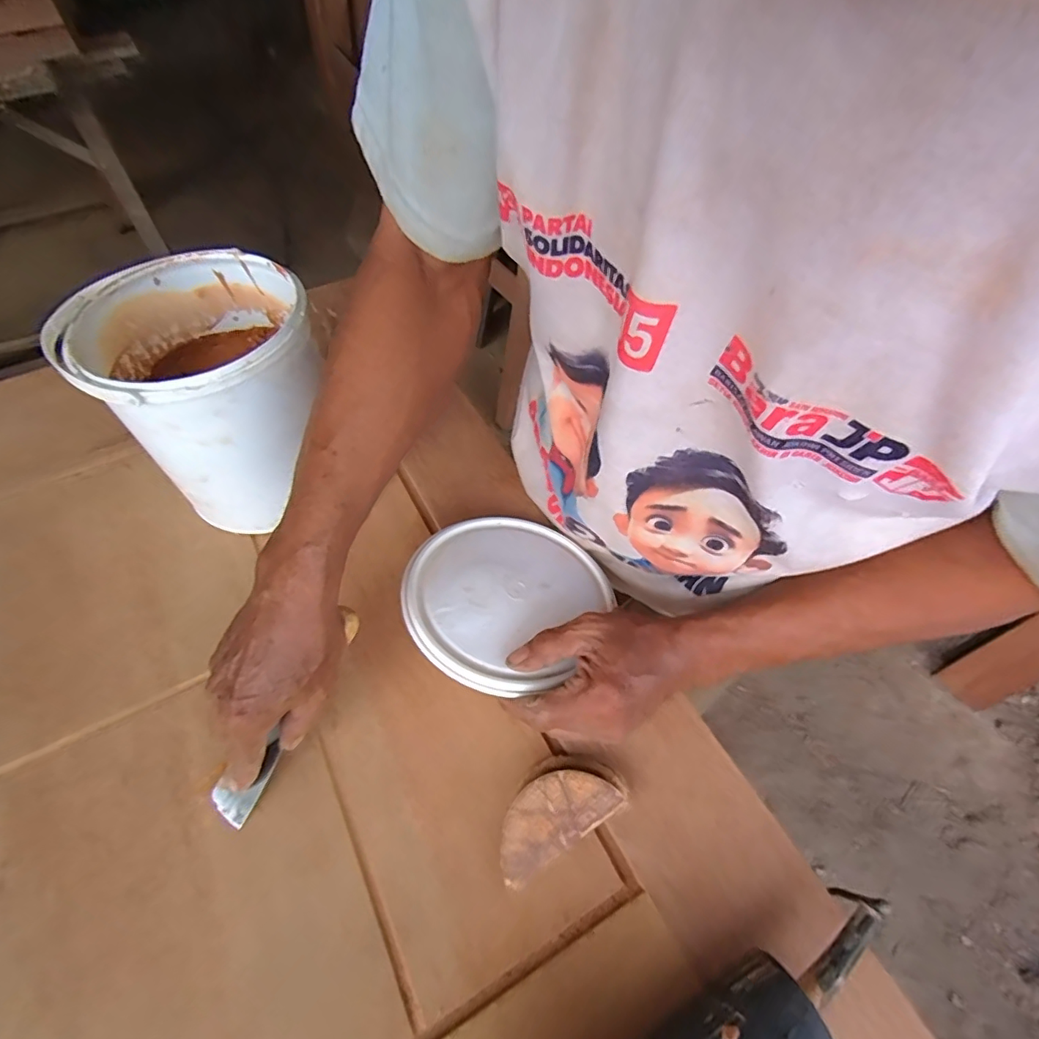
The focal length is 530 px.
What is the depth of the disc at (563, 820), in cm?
38.1
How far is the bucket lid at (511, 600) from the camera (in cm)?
44.9
